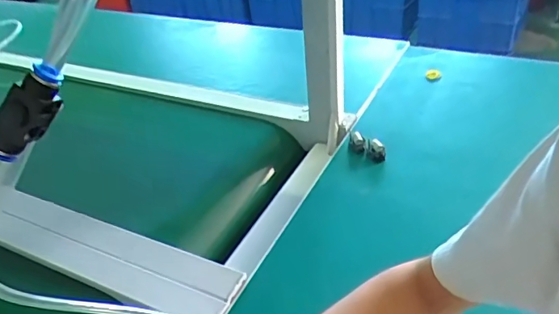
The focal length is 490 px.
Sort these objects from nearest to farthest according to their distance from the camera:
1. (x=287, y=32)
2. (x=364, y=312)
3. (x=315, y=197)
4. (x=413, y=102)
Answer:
(x=364, y=312), (x=315, y=197), (x=413, y=102), (x=287, y=32)

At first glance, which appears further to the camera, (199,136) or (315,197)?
(199,136)

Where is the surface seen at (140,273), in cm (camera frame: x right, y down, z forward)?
(-15.7, 13.2, 55.4)

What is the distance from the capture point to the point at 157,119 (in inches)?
33.84

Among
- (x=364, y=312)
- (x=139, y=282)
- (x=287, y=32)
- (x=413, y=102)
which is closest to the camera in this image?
(x=364, y=312)

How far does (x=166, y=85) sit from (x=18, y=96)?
2.345 feet

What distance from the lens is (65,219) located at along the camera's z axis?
638mm

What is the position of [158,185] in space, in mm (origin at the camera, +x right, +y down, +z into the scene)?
(-222, 52, 902)

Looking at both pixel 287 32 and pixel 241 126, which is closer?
pixel 241 126

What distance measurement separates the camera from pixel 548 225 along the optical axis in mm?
293

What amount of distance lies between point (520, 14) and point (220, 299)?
213.5cm

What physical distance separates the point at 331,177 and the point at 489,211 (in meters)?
0.322

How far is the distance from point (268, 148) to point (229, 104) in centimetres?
9.9

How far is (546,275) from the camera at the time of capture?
0.301 metres

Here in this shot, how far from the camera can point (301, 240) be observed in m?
0.610

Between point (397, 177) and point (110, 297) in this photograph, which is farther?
point (397, 177)

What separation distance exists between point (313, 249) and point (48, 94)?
1.470 feet

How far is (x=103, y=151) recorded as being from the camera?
0.911 m

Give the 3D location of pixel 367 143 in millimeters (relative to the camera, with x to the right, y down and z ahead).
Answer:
(123, -19, 689)

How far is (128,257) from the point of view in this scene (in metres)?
0.578

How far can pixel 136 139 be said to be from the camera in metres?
0.880

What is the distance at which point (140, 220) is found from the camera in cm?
96.0

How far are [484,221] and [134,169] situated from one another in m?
0.695
